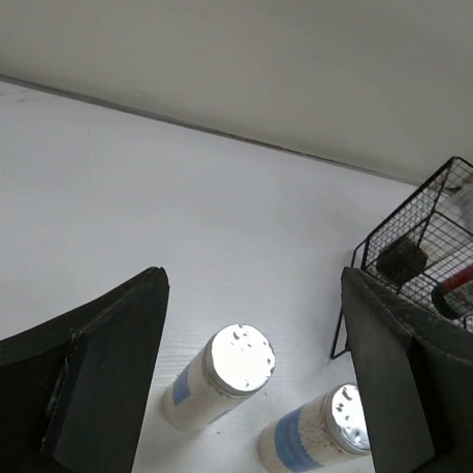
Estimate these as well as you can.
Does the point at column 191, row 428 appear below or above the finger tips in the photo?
below

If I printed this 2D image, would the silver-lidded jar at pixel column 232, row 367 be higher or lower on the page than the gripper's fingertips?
lower

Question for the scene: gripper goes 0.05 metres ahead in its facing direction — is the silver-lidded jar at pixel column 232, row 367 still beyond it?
no

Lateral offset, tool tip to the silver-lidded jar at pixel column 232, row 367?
left: 23 millimetres

